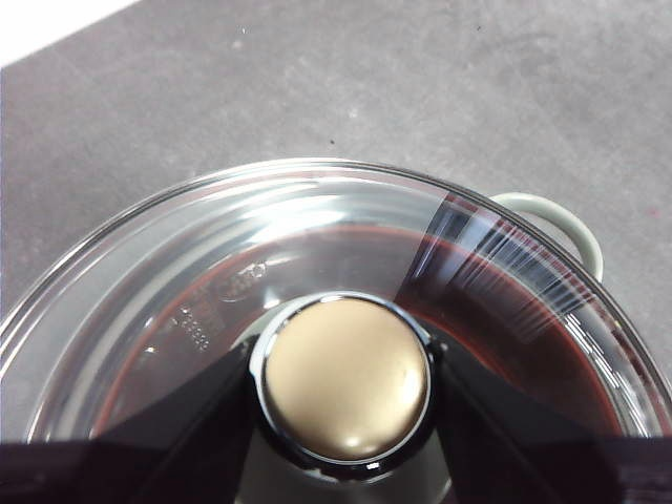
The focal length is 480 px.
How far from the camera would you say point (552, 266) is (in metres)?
0.186

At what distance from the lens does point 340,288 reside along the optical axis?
20.5cm

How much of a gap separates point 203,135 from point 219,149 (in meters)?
0.023

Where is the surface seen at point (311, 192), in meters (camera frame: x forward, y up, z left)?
(0.203, 0.026, 0.014)

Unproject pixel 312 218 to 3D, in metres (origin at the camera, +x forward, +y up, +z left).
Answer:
(0.203, 0.014, 0.013)

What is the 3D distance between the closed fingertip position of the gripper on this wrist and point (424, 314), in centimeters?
8.1

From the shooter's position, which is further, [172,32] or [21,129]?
[172,32]

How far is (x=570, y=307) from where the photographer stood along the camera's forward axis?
7.22 inches

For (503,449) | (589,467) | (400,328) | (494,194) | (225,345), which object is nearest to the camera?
(589,467)

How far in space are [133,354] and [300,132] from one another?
29.0 cm

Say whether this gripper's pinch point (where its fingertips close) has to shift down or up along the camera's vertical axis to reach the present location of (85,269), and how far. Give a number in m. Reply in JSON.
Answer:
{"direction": "up", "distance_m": 0.021}

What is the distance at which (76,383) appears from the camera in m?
0.167

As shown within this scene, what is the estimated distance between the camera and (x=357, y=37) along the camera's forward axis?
0.500m

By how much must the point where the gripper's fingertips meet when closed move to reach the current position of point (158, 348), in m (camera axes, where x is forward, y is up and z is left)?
(0.051, -0.010, 0.071)

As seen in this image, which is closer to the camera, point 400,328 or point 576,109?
point 400,328

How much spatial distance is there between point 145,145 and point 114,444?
0.394m

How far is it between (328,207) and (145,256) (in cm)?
7.5

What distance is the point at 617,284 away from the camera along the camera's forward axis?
36.1 cm

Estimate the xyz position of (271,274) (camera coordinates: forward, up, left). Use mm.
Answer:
(200, -9, 30)

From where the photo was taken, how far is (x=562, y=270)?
0.607ft

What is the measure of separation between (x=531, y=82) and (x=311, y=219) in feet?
1.201

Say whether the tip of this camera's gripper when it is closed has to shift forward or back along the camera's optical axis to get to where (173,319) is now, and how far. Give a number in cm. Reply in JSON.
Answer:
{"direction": "forward", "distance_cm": 5.3}

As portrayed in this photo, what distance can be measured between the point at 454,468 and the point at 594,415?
0.094 m

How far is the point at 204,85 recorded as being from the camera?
1.496 feet

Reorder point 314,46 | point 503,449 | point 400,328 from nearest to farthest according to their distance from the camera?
point 503,449
point 400,328
point 314,46

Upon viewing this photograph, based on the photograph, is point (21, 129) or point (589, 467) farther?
point (21, 129)

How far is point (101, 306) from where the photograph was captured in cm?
17.4
